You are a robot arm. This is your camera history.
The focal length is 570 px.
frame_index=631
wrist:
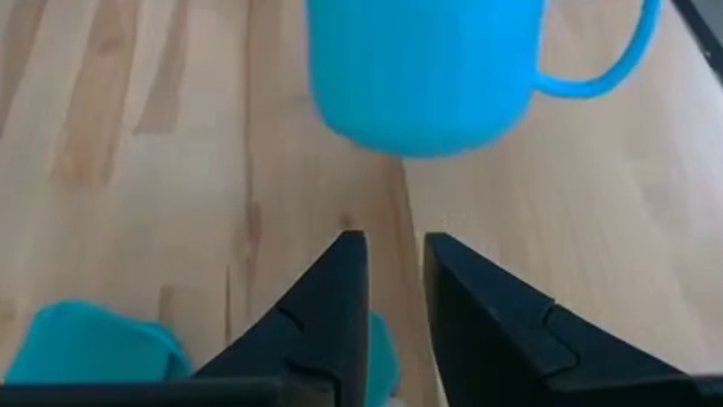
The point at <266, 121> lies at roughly 466 mm from the camera.
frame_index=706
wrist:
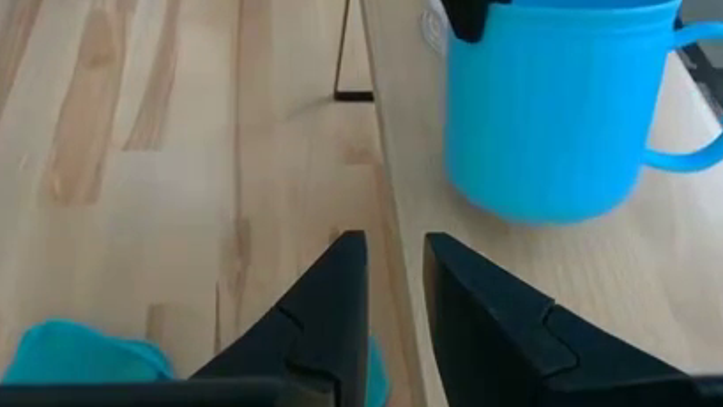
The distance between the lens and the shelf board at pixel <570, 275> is 261 mm.
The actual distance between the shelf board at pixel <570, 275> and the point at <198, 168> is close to 291 mm.
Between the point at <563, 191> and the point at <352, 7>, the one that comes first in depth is the point at <563, 191>.
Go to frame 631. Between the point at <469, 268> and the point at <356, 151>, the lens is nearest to the point at <469, 268>.
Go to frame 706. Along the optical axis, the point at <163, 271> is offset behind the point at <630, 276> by 131 mm.
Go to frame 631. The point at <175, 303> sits 378 mm from the camera.
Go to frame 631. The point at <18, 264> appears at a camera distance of 380 mm.
